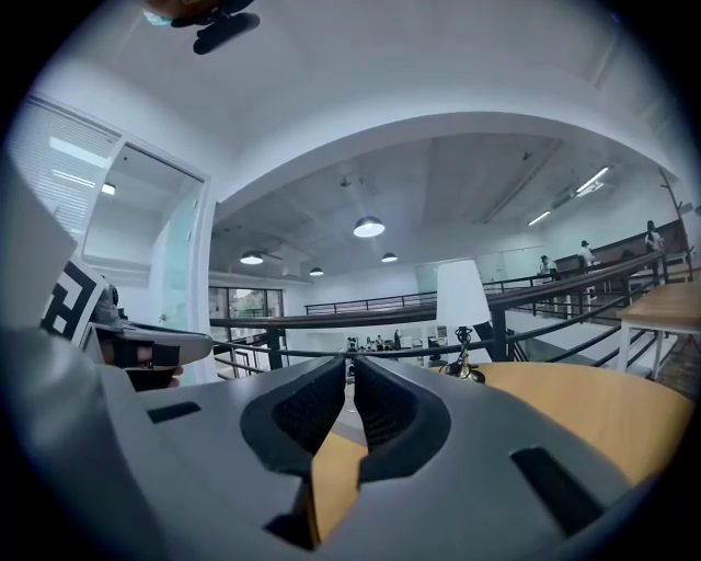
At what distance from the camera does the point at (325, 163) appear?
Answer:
1.173m.
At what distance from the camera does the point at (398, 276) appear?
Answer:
6.219m.
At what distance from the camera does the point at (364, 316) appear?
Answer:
0.845m.
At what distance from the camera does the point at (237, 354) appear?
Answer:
4.401m.
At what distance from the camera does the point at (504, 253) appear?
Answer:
4.814m.
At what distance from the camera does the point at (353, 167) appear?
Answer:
2.855m.
